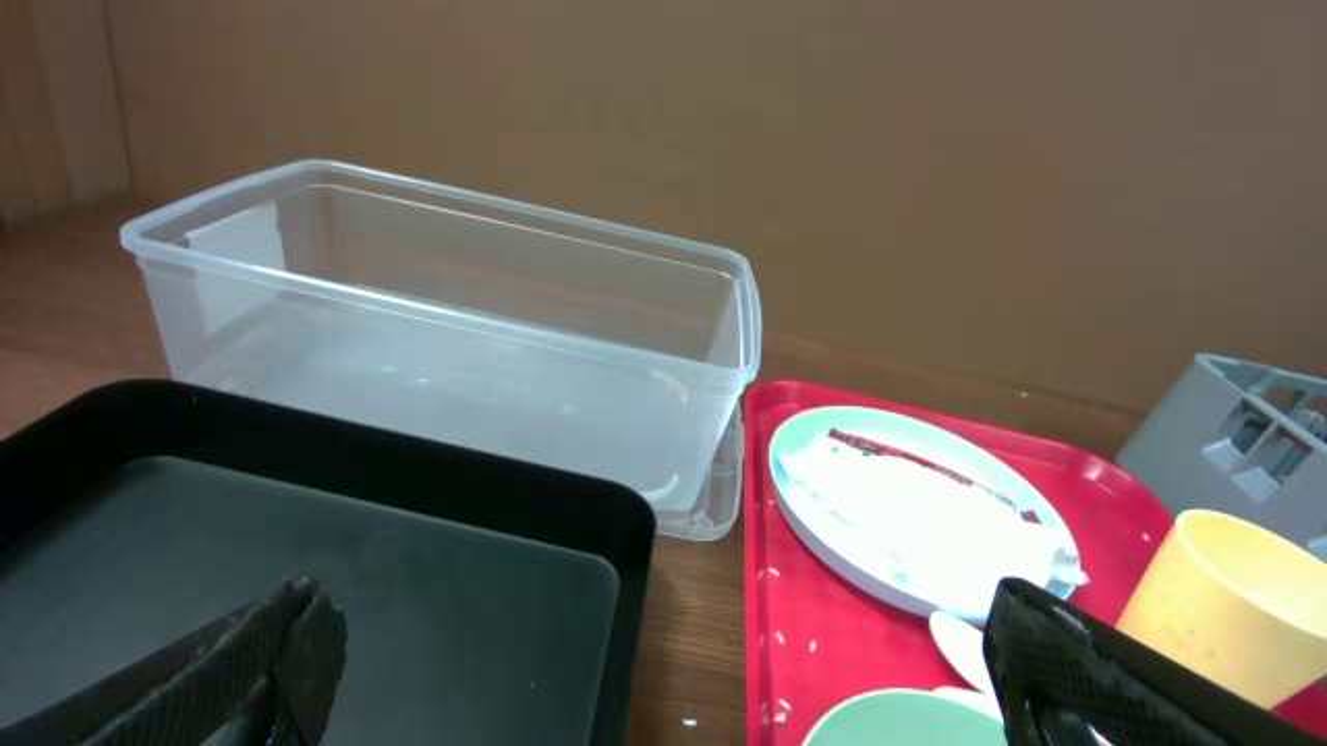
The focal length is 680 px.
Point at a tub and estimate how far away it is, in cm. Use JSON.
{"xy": [438, 334], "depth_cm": 31.4}
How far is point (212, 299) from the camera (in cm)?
31.8
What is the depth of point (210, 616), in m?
0.266
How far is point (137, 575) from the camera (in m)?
0.275
